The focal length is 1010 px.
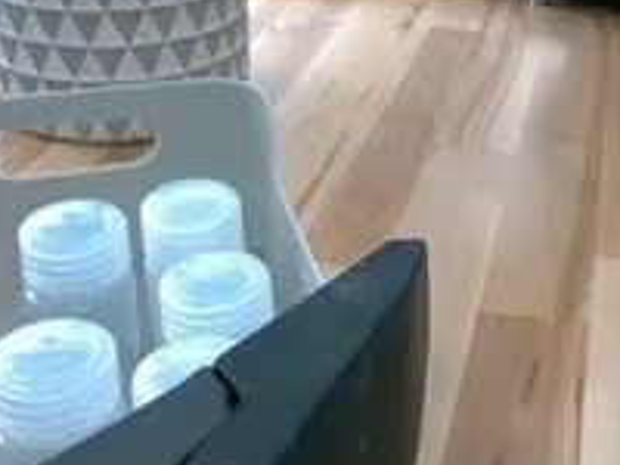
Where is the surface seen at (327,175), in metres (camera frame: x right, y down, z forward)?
(0.010, -0.029, 0.511)

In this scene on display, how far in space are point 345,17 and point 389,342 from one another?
621 millimetres

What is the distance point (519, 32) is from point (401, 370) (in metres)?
0.600

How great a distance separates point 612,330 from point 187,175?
18.0 centimetres

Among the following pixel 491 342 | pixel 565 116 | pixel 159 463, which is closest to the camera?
pixel 159 463

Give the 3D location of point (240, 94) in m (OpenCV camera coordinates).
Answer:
(-0.025, -0.053, 0.396)

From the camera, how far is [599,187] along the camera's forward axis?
49.1 cm

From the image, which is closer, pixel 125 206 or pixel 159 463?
pixel 159 463

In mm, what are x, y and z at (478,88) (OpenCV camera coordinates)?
(101, -86, 593)

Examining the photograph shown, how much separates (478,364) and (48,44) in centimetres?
26.4

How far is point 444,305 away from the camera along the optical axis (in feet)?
1.374

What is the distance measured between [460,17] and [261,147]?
1.126 feet

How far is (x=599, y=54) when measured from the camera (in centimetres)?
63.1

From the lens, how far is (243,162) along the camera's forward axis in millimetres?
401

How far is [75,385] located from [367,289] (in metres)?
0.196

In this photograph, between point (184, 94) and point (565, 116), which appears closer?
point (184, 94)

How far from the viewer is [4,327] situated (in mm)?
408

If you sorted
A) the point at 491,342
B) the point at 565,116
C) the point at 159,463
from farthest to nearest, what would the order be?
the point at 565,116
the point at 491,342
the point at 159,463

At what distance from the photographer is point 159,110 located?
406 mm

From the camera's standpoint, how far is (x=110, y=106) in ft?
1.330

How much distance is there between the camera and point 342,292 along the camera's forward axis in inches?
3.79

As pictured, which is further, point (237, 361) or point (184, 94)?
point (184, 94)

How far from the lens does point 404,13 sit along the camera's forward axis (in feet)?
2.269
